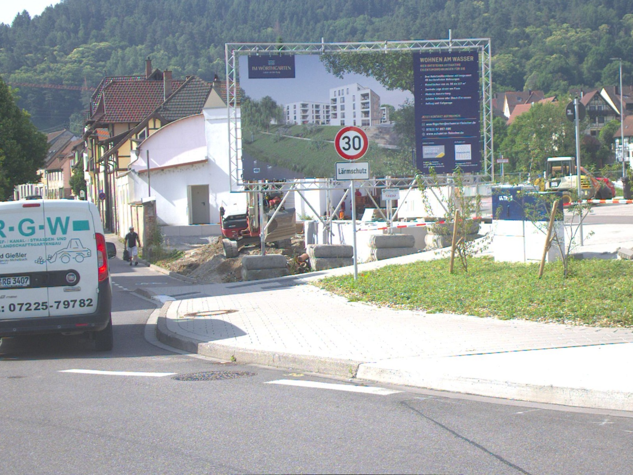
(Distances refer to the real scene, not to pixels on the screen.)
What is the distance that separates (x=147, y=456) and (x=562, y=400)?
11.0 feet

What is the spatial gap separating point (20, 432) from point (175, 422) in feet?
3.76

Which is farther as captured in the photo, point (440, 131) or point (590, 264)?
point (440, 131)

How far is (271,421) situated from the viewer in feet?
32.3

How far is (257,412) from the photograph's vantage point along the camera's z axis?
1011 cm

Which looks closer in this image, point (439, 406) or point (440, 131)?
point (439, 406)

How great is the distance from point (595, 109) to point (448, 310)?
34.8 ft

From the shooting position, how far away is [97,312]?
50.9ft

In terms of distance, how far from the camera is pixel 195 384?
12238mm

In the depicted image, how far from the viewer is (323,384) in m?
11.9

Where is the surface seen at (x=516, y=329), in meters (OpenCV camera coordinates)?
(2.04, 0.93, 13.78)

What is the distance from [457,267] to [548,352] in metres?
10.4

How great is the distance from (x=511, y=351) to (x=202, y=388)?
9.42 ft

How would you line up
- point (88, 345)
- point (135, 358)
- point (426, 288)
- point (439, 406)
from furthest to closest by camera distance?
point (426, 288) → point (88, 345) → point (135, 358) → point (439, 406)

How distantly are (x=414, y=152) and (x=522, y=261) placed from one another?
36.1 ft

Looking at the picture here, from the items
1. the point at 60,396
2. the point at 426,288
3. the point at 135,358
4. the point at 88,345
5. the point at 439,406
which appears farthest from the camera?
the point at 426,288

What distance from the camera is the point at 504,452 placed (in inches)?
335

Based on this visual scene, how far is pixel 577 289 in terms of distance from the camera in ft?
54.4

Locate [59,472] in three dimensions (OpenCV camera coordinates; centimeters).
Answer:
(-151, 137, 799)

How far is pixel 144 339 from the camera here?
56.3 feet

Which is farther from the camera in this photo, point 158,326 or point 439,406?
point 158,326

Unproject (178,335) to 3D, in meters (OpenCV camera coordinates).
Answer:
(-1.70, 1.19, 16.69)

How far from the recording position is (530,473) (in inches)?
309
